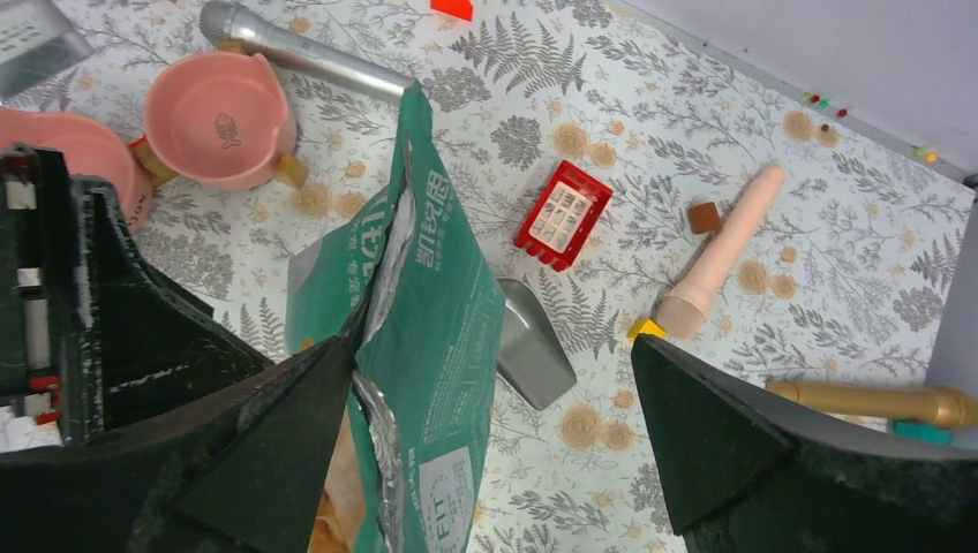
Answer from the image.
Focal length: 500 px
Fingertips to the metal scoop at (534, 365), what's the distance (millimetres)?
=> About 361 millimetres from the metal scoop at (534, 365).
